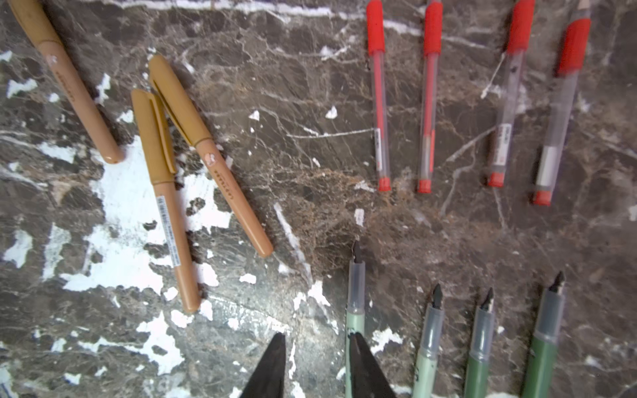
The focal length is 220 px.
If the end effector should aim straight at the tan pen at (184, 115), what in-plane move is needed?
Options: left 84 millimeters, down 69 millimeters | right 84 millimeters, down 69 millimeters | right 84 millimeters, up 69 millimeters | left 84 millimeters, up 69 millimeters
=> left 84 millimeters, up 69 millimeters
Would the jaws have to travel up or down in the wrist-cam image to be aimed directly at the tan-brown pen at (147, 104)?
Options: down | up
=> up
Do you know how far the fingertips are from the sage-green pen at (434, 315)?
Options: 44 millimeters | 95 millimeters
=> 95 millimeters
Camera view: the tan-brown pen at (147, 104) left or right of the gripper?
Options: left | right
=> left
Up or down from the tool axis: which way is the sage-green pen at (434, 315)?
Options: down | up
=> down
